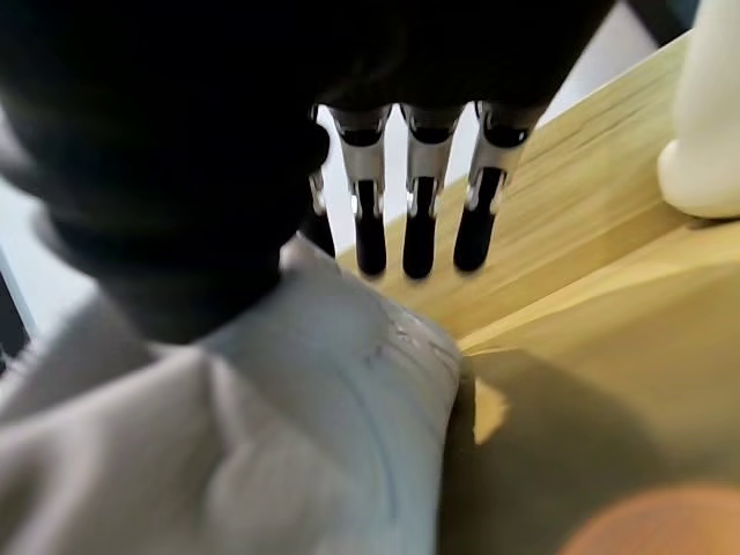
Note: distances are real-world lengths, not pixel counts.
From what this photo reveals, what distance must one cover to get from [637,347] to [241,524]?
10.3 cm

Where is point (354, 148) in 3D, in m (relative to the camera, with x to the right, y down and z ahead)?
(0.000, -0.045, 0.112)

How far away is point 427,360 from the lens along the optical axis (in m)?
0.078

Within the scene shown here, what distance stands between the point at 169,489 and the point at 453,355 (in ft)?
0.230

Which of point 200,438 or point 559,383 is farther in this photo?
point 559,383

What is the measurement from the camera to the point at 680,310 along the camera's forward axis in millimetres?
99

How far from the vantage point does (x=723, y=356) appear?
0.242 ft

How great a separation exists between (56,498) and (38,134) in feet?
0.132

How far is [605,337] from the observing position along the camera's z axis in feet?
0.359

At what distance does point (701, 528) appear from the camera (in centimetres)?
4.6

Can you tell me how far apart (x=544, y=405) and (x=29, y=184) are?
10.9 centimetres

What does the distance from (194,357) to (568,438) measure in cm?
7.5

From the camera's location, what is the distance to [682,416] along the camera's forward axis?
0.065 metres

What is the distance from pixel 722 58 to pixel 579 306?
9.6 centimetres

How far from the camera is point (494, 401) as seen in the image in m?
0.098

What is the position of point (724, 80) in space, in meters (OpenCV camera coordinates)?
(0.127, -0.073, 0.121)

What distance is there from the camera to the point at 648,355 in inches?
3.50

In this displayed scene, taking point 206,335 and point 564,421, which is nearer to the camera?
point 206,335

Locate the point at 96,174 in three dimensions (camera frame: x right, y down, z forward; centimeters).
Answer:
(-3.2, -1.5, 4.4)

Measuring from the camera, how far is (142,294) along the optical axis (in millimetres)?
50

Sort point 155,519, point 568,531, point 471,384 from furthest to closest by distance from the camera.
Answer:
point 471,384 > point 568,531 > point 155,519

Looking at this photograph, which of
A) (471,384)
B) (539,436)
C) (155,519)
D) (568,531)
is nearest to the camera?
(155,519)

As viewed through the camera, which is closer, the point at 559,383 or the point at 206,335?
the point at 206,335
